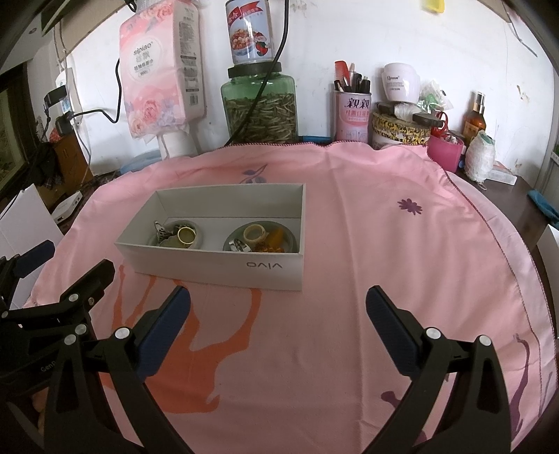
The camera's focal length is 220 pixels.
What's the z-distance of pixel <316, 174> from the camera?
(A) 19 centimetres (B) 31 centimetres
B
What's the z-distance of pixel <110, 224> from the camera?
(A) 8 centimetres (B) 27 centimetres (C) 50 centimetres (D) 15 centimetres
B
What's the z-distance of pixel <220, 337> from the camera?
(A) 5 centimetres (B) 15 centimetres (C) 10 centimetres (D) 7 centimetres
B
What's the z-distance of pixel <422, 73> from the camera?
(A) 8 centimetres (B) 11 centimetres (C) 25 centimetres (D) 17 centimetres
C
